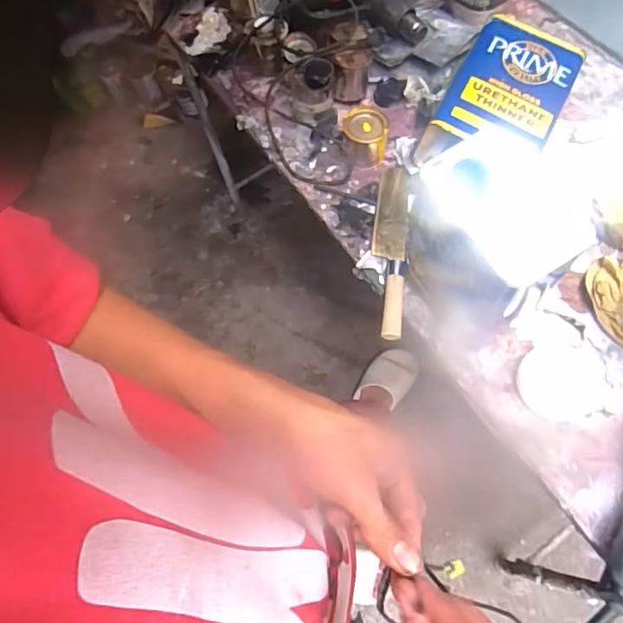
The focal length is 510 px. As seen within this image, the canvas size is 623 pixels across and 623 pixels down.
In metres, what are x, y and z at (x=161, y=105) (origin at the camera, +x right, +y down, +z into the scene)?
(-0.585, -0.804, 1.933)

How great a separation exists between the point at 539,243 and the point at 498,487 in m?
0.716

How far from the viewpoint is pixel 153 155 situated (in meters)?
1.872

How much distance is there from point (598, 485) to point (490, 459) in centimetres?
67.3

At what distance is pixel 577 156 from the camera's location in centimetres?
80.7

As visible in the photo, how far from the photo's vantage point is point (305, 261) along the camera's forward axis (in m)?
1.560

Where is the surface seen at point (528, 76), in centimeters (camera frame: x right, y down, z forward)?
(32.5, -35.5, 74.1)

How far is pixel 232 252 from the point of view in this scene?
1.657 meters

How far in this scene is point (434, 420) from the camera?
134.1 centimetres

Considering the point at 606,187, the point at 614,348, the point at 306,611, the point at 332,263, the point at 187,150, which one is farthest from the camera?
the point at 187,150

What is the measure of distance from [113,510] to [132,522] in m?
0.016

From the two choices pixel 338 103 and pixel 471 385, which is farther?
pixel 338 103

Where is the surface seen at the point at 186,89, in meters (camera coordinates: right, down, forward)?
(-0.444, -0.791, 1.759)

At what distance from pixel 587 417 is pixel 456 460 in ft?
2.228

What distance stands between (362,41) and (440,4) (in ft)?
0.687

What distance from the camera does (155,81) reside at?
1.837 metres

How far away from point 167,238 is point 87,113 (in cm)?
71.4

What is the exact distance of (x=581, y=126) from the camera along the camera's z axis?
828 mm

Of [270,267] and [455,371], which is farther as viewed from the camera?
[270,267]

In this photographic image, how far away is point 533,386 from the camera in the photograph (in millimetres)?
687

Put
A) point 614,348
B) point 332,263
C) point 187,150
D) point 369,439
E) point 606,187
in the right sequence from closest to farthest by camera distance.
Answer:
point 369,439
point 614,348
point 606,187
point 332,263
point 187,150

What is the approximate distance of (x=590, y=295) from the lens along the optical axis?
2.269 ft

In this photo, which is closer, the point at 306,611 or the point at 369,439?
the point at 369,439
